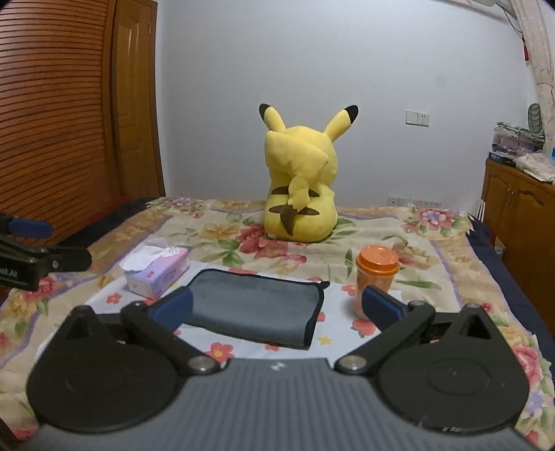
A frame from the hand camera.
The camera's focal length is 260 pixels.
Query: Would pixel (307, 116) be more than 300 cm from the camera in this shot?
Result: Nope
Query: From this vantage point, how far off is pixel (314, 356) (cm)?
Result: 38.9 cm
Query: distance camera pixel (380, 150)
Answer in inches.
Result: 61.7 in
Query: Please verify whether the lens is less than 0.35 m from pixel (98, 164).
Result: Nope
